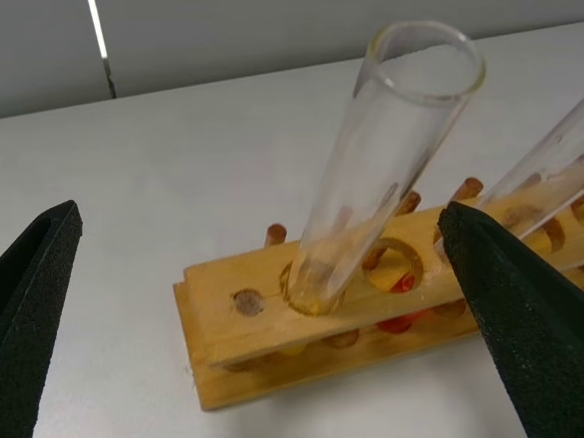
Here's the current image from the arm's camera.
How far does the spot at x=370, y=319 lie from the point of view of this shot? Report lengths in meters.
0.166m
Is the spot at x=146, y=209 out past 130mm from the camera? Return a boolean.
true
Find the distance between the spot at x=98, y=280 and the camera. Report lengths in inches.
9.9in
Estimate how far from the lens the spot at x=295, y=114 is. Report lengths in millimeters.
339mm
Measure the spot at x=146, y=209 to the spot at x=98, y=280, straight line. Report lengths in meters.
0.054m
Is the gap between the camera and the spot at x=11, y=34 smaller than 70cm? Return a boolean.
true
